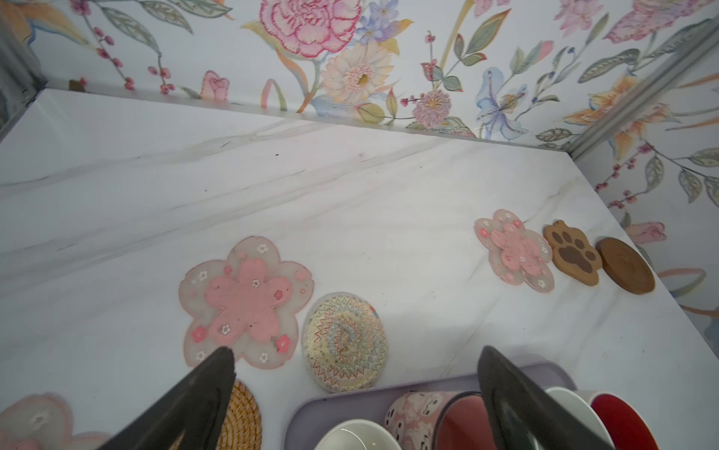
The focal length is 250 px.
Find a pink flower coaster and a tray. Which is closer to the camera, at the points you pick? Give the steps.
Pink flower coaster: at (243, 296), depth ≈ 30.9 cm
Tray: at (320, 413), depth ≈ 26.3 cm
Depths: 26.3 < 30.9
Closer to the camera: tray
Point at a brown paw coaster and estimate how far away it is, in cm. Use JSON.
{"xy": [575, 257], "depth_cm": 47.5}
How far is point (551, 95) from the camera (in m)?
0.594
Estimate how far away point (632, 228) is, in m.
0.608
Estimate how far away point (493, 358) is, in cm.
8.6
